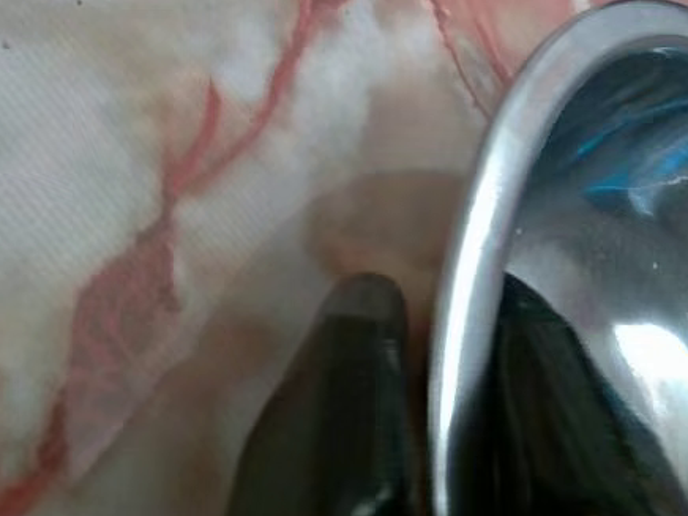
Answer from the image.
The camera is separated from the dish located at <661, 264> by 16.0 centimetres.
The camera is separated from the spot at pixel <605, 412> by 6.2 centimetres.
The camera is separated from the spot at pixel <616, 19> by 10.5 centimetres.
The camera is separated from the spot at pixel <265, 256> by 11.9 centimetres.
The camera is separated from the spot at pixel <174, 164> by 11.5 centimetres.
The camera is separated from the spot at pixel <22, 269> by 9.8 centimetres.
